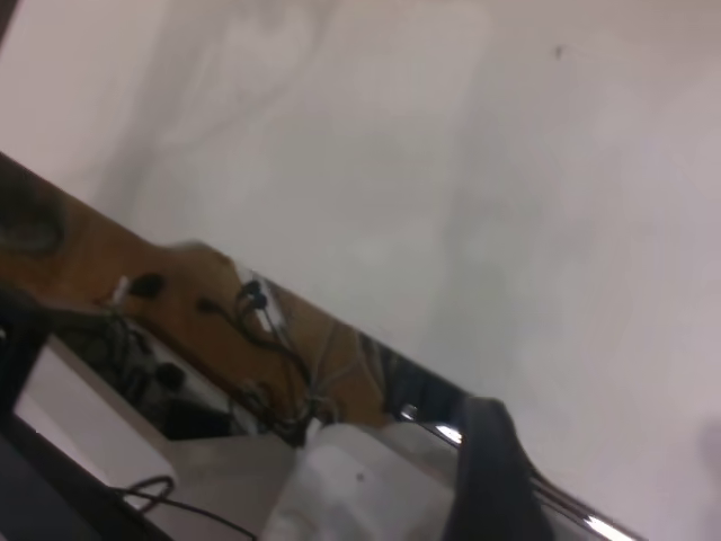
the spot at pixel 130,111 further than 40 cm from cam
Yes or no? yes
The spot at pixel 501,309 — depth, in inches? 18.4 in
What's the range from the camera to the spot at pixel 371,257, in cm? 52.6 cm
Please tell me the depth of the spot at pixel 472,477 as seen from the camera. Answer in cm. 9.6 cm
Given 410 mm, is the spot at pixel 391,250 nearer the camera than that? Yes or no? no
